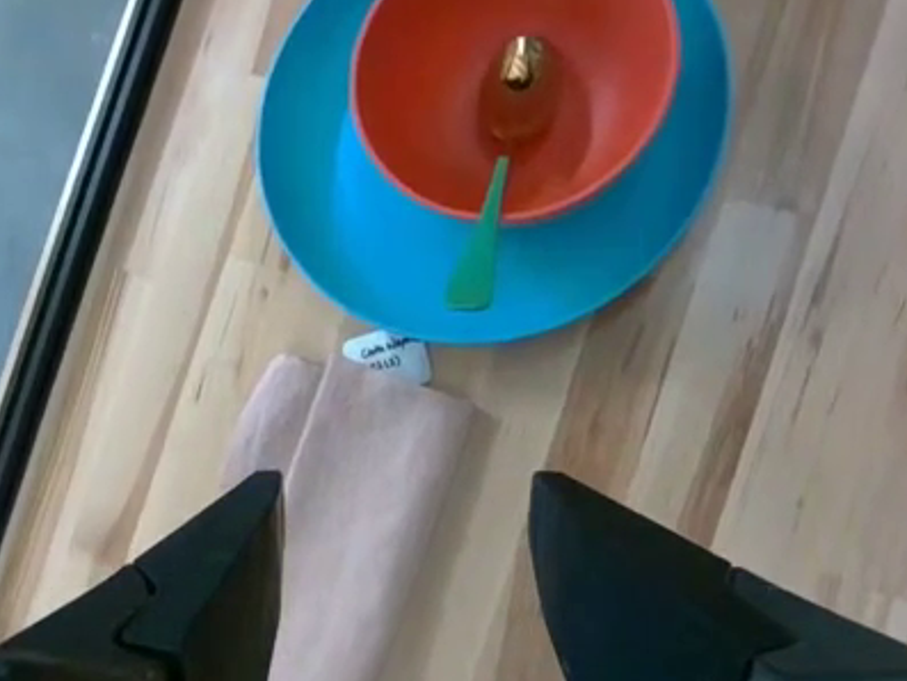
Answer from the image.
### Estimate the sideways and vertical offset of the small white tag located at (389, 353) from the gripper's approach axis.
In the tool frame, pointing the fingers straight at the small white tag located at (389, 353) calls for a shift of 0.9 centimetres to the right and 7.3 centimetres down.

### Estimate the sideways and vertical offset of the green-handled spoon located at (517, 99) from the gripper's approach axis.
Go 7.6 centimetres to the right and 6.2 centimetres up.

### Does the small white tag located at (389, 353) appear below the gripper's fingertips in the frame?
No.

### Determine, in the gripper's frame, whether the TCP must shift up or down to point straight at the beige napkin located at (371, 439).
In the tool frame, pointing straight at the beige napkin located at (371, 439) requires the gripper to move down.

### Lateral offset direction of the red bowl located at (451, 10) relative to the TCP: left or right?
Looks like right.

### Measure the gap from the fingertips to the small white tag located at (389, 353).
It measures 31.4 centimetres.

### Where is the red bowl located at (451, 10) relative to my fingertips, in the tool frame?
In the end effector's own frame, reaching the red bowl located at (451, 10) takes a move of 4.0 centimetres to the right, 10.6 centimetres up and 33.4 centimetres forward.

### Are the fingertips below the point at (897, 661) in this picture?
No.

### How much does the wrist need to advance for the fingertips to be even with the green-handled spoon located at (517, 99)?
Still 32.3 centimetres.

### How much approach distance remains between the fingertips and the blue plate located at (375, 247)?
That'd be 33.2 centimetres.

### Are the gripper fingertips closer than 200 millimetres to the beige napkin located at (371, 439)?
No.

